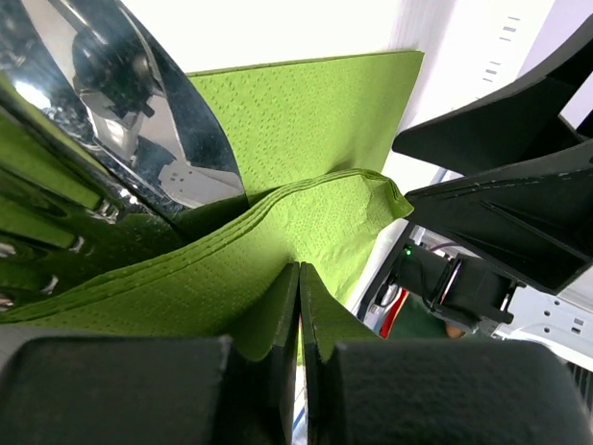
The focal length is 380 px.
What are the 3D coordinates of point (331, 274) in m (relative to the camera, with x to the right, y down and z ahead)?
(0.018, 0.026, 0.191)

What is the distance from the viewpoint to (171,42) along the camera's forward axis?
2.53 inches

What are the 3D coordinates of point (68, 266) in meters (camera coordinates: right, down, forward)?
(-0.042, 0.008, 0.069)

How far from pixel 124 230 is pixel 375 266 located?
0.366 metres

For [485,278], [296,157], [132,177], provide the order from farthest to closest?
[485,278], [296,157], [132,177]

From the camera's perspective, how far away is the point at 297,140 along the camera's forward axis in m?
0.115

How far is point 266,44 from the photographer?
0.085m

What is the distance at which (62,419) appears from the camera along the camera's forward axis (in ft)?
0.099

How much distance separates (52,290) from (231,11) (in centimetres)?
6.1

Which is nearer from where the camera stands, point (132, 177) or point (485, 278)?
point (132, 177)

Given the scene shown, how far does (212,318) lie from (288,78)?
7.0 cm

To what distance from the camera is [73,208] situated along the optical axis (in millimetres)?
64

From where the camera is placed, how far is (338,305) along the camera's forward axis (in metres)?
0.099

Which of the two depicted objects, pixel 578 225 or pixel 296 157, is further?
pixel 578 225

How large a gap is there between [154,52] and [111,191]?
2.5cm

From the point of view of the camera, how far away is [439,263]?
0.487 m

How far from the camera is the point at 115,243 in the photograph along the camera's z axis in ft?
0.244
